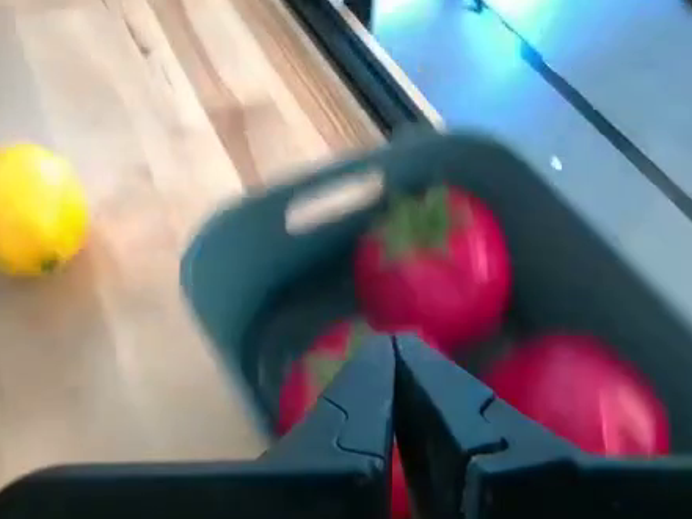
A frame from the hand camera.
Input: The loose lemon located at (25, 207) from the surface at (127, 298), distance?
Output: 5.7 cm
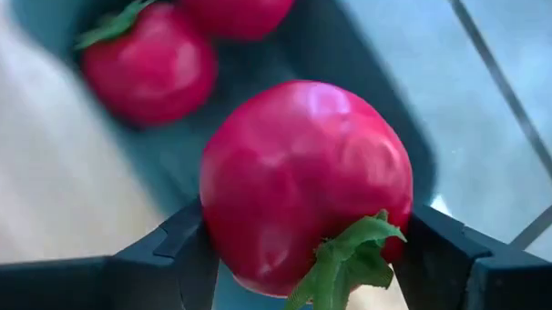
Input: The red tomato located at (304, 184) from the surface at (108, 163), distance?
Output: 17.4 cm
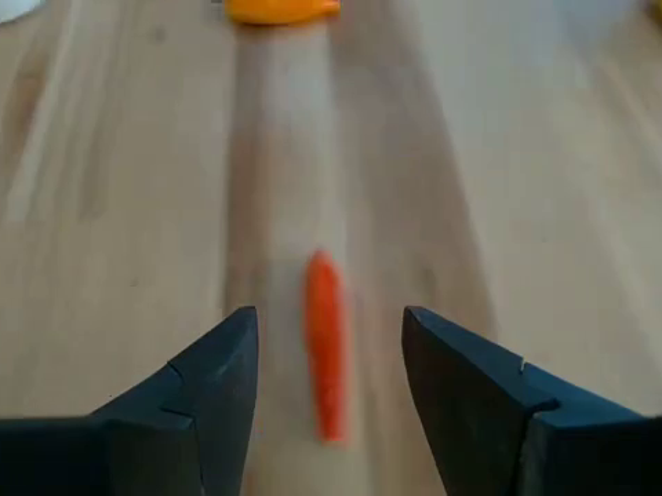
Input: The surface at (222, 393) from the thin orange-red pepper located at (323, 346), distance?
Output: 6.8 cm
